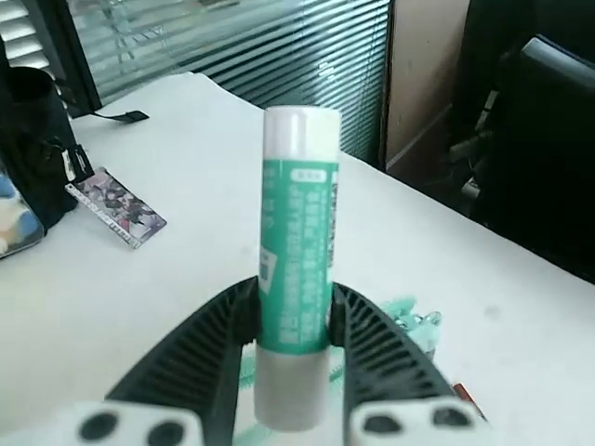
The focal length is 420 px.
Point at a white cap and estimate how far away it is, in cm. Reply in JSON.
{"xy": [304, 134], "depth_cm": 11.8}
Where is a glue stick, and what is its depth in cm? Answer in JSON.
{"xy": [300, 160], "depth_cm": 11.9}
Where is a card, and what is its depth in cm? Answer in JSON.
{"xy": [121, 209], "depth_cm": 46.0}
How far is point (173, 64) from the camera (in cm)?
74.5
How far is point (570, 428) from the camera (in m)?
0.34
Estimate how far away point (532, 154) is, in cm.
50.0
